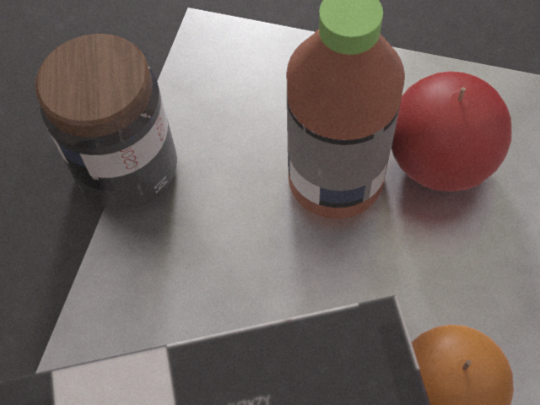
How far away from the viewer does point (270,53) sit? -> 0.545 m
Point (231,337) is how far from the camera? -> 0.220 m
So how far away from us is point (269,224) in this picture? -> 0.482 m
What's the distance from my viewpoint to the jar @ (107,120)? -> 0.404 m
